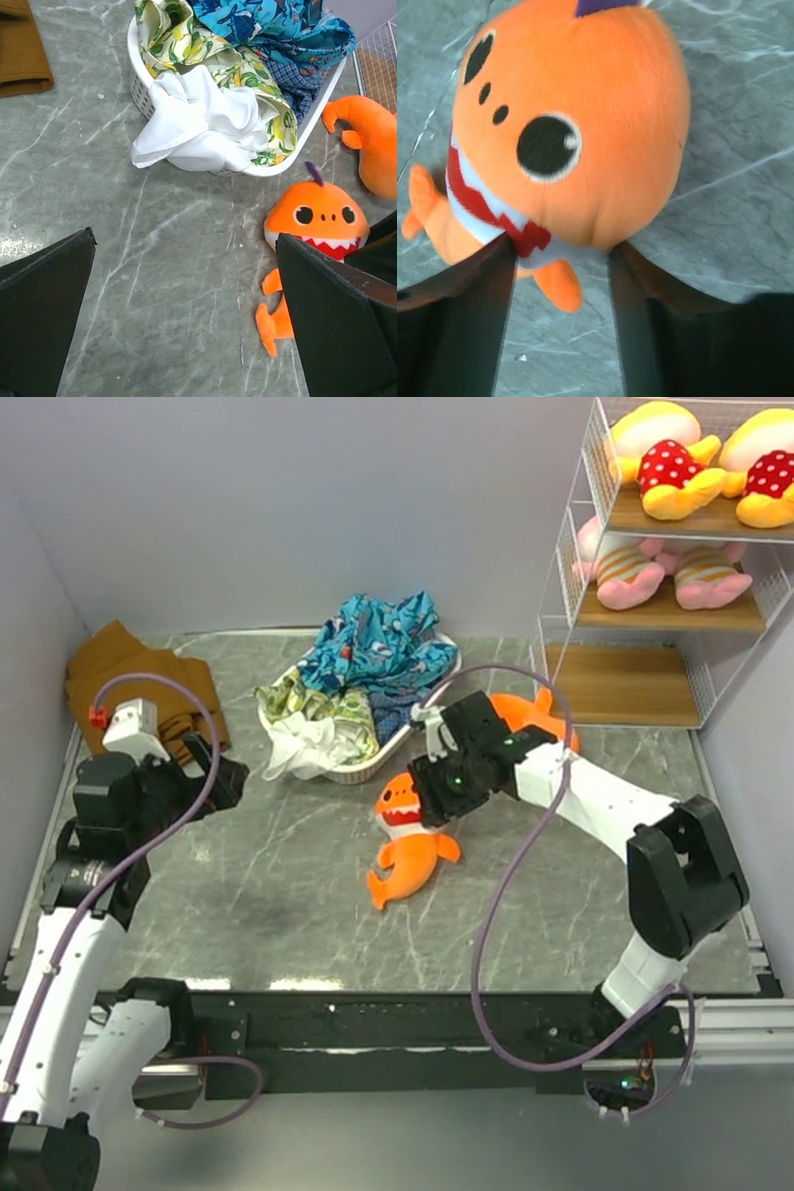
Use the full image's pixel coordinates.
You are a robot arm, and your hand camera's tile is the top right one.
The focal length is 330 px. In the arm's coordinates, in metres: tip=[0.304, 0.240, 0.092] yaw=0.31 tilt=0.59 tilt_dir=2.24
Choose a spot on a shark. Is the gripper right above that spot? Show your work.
Shark: pixel (575, 124)
Going straight down, the gripper lands at: (561, 237)
Offset right in the picture ≈ 0.013 m
Offset up in the picture ≈ 0.054 m
Picture right, in the arm's axes = (cos(yaw), sin(yaw)) = (cos(0.31), sin(0.31)) = (0.952, 0.305)
Picture up, in the arm's axes = (-sin(yaw), cos(yaw)) = (-0.305, 0.952)
Move = offset right · picture right + offset up · picture up = 0.013 · (0.952, 0.305) + 0.054 · (-0.305, 0.952) = (-0.004, 0.055) m
New position = tip + move = (0.304, 0.240) + (-0.004, 0.055) = (0.300, 0.295) m
Distance to move = √((-0.004)² + 0.055²) = 0.055 m
Lined up (within 0.02 m)? 0.055 ≥ 0.02, so no
